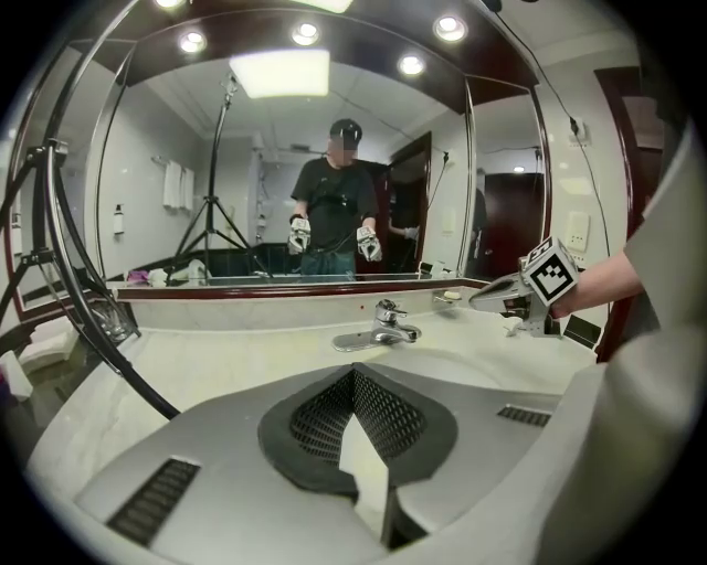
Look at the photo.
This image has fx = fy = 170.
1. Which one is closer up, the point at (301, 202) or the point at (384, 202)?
The point at (301, 202) is the nearer one.
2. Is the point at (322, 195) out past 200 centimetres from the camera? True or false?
false
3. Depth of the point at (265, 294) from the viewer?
Looks like 40.4 centimetres.
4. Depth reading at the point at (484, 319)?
Estimated at 56.3 centimetres.
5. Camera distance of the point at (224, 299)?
I'd say 37.3 centimetres.
